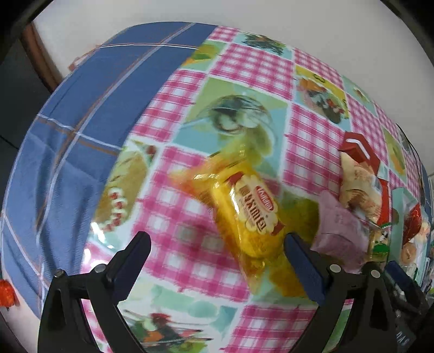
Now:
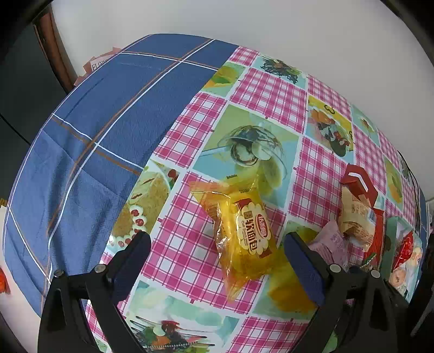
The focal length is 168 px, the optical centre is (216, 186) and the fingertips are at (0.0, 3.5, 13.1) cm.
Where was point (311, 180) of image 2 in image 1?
[305, 147]
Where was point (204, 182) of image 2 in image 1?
[185, 155]
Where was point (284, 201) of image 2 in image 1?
[277, 169]
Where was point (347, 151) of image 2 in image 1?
[343, 119]
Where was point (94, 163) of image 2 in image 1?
[75, 152]
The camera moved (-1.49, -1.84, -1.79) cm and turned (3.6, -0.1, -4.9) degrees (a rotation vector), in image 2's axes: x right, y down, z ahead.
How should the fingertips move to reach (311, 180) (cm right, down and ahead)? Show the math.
Same point in image 1: (305, 147)
Lens distortion: too large to triangulate
Depth: about 19.8 cm
Right of the camera: about 12.7 cm
Down from the camera: about -0.9 cm
From the fingertips = (right, down, depth) - fingertips = (12.7, -0.9, 19.8) - (0.0, 3.5, 13.1) = (12.7, -4.4, 6.7) cm
If I closed now, would that point be between the fingertips? no
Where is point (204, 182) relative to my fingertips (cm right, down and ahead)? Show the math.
Same point in image 1: (185, 155)
Lens distortion: small
Without the rotation = (185, 155) rotated by (-3.6, 0.1, 4.9) degrees = (188, 163)
Parallax in y = 163 - 182 = -19 px
Pixels from centre = 163 - 186 = -23 px
Depth = (focal length * move down - pixels from centre * move ahead) / parallax = (168 * (-1.84) - (-23) * (-1.79)) / (-19) = (-309.12 - 41.17) / (-19) = -350.29 / (-19) = 18.4 cm
Right of the camera = (x - centre x) * depth / focal length = (204 - 216) * 18.4 / 168 = -1.3 cm
Down from the camera = (y - centre y) * depth / focal length = (182 - 186) * 18.4 / 168 = -0.4 cm
From the fingertips = (right, down, depth) - fingertips = (-1.3, -0.4, 18.4) - (0.0, 3.5, 13.1) = (-1.3, -3.9, 5.3) cm
If I closed now, would that point be between the fingertips? no
